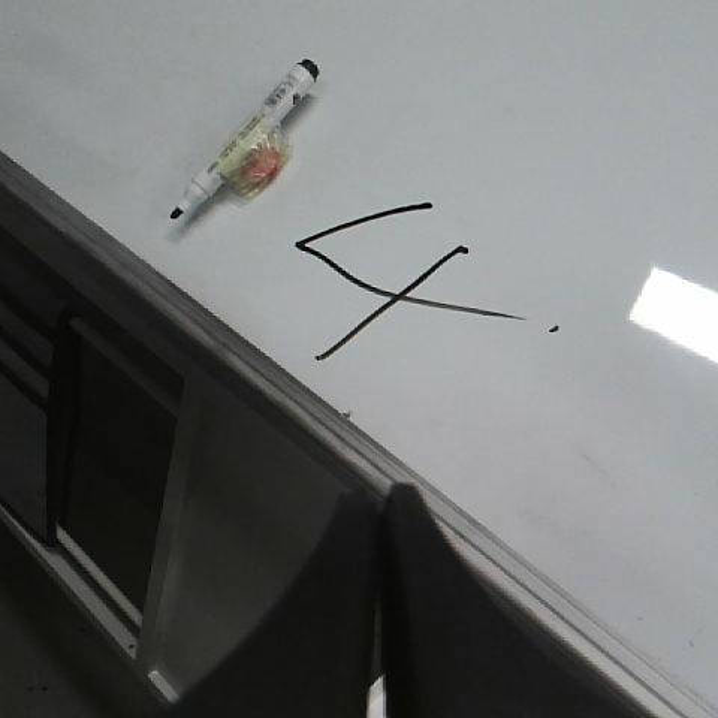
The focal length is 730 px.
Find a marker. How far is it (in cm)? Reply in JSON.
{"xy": [258, 133], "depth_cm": 44.9}
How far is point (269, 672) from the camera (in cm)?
6.8
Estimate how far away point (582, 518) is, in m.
0.345
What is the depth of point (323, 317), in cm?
41.6
